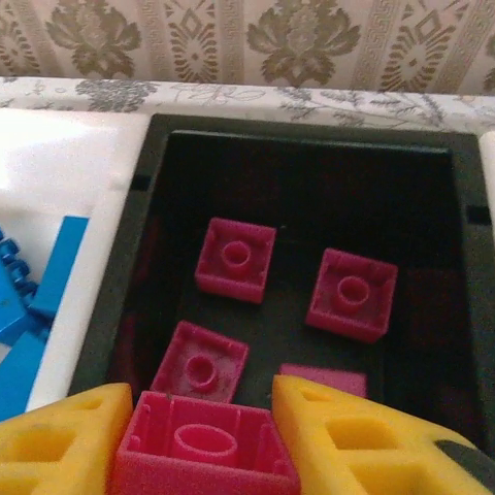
If the arms must not cross, with one working from the image's left and the other from its right, which object goes to the left arm, the pink brick seen at column 352, row 298 or the blue lego seen at column 1, row 291?
the blue lego
If you traced a finger across the picture starting from its right side, would it hit the pink brick seen at column 352, row 298 after the magenta brick seen at column 235, row 257?
no
To shift the view from the blue lego seen at column 1, row 291 toward the magenta brick seen at column 235, row 257, should the camera pan left or right?
right
Suppose the lens faces south horizontally: is the blue brick seen at column 47, row 299 more to the east or west of the image centre?
east
